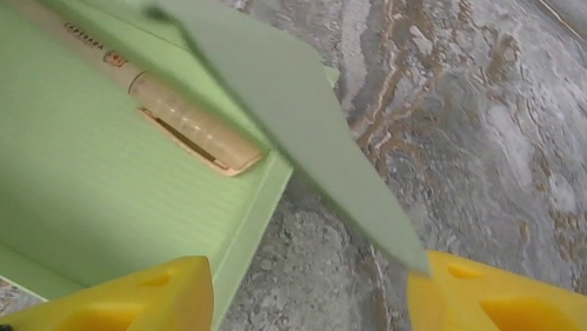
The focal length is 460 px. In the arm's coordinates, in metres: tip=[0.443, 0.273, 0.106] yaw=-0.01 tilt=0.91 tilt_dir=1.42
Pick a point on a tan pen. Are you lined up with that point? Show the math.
Tan pen: at (127, 83)
Where the gripper would land, going straight down: (269, 297)
Offset right in the image ≈ -0.061 m
Offset up in the image ≈ 0.082 m
Image right, in the arm's axes = (cos(yaw), sin(yaw)) = (cos(-0.01), sin(-0.01)) = (1.000, -0.010)
Image up, in the arm's axes = (-sin(yaw), cos(yaw)) = (0.010, 1.000)
Move = offset right × image right + offset up × image up = -0.061 × (1.000, -0.010) + 0.082 × (0.010, 1.000) = (-0.060, 0.083) m
New position = tip + move = (0.443, 0.273) + (-0.060, 0.083) = (0.383, 0.356) m
Distance to move = √((-0.060)² + 0.083²) = 0.102 m
Lined up (within 0.02 m)? 0.102 ≥ 0.02, so no
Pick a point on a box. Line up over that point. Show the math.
Box: at (67, 137)
Where the gripper would land, going straight down: (269, 297)
Offset right in the image ≈ -0.082 m
Offset up in the image ≈ 0.059 m
Image right, in the arm's axes = (cos(yaw), sin(yaw)) = (cos(-0.01), sin(-0.01)) = (1.000, -0.010)
Image up, in the arm's axes = (-sin(yaw), cos(yaw)) = (0.010, 1.000)
Move = offset right × image right + offset up × image up = -0.082 × (1.000, -0.010) + 0.059 × (0.010, 1.000) = (-0.081, 0.060) m
New position = tip + move = (0.443, 0.273) + (-0.081, 0.060) = (0.362, 0.333) m
Distance to move = √((-0.081)² + 0.060²) = 0.101 m
Lined up before moving (within 0.02 m)? 0.101 ≥ 0.02, so no
